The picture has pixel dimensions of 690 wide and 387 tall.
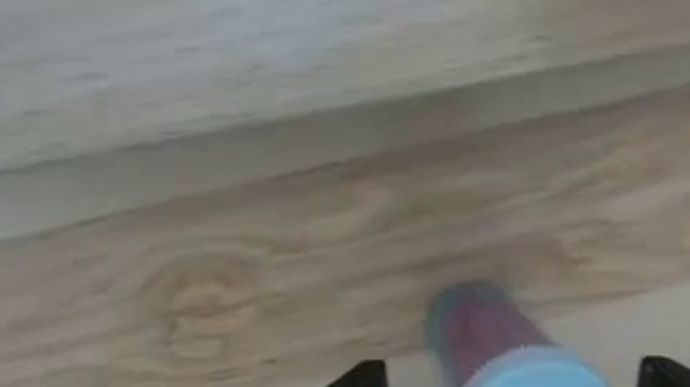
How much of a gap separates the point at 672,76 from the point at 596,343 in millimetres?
64

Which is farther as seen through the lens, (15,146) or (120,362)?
(120,362)

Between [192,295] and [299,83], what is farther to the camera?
[192,295]

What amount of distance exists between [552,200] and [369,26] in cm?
6.8

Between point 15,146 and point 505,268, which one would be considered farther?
point 505,268

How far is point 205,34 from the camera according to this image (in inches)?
4.15

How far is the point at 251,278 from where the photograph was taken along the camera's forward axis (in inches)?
6.01

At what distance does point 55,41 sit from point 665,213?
126 millimetres

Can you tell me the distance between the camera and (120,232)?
0.499 feet

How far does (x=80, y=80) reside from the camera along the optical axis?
0.106 m

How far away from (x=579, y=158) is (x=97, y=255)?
4.19 inches

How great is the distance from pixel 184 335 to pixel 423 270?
0.179 ft

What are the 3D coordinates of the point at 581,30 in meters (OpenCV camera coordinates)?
(0.037, -0.025, 0.105)

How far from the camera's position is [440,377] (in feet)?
0.507

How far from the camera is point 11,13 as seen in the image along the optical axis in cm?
10.5

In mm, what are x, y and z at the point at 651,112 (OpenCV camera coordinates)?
(69, -19, 148)

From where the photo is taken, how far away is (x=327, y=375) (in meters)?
0.155

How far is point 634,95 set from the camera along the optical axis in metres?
0.148

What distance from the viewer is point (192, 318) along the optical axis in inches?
6.05

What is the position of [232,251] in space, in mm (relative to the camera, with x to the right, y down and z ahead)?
(-24, 13, 152)

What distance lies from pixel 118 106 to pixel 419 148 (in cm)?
6.5
